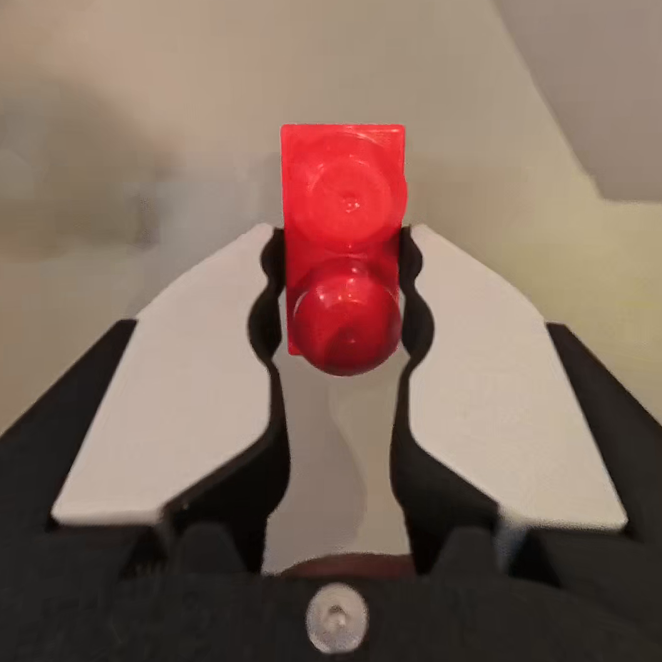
How much extra depth does point x=652, y=190 have over point x=501, y=487? Report lengths in meters. Digits only. 0.128
Between point x=431, y=95 and point x=263, y=595, what's closest to the camera? point x=263, y=595
Which is the more distant of point x=64, y=203 and point x=190, y=524? point x=64, y=203
what depth is point x=351, y=279 at
Report lengths in meters. Digits only. 0.115
